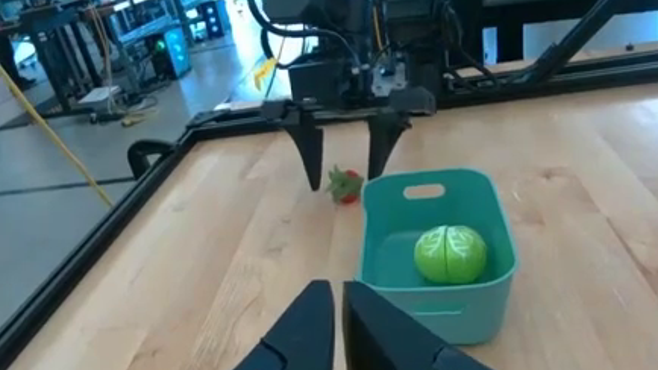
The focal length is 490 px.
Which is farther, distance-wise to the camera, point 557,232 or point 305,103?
point 305,103

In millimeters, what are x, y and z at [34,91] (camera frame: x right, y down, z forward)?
(-2939, -932, 4747)

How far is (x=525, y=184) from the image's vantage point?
1.627 feet

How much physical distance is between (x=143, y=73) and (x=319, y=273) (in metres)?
4.628

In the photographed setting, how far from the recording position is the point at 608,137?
1.813 feet

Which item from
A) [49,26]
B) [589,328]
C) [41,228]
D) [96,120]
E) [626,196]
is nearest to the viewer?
[589,328]

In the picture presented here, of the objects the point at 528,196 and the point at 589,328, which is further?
the point at 528,196

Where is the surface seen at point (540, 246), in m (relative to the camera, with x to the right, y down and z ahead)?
(0.170, 0.050, 0.405)

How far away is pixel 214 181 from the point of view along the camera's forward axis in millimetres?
627

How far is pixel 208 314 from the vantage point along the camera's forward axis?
39.6 centimetres

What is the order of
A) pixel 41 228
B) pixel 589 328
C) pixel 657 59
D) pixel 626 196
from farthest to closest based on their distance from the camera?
pixel 41 228, pixel 657 59, pixel 626 196, pixel 589 328

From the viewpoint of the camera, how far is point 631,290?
0.347 meters

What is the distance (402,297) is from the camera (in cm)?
30.4

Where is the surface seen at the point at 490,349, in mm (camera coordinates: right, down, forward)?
(105, 108, 320)

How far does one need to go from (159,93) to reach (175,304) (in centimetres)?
426.3

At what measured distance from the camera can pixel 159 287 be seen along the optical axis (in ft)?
1.444

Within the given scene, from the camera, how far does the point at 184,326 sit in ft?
1.270

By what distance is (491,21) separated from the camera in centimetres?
103.1

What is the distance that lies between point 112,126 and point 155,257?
3742 millimetres

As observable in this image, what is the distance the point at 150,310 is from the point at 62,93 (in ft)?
14.197

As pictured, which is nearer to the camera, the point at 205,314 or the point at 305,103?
the point at 205,314

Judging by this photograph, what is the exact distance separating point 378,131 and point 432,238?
158 millimetres

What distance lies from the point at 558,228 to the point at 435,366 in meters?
0.399
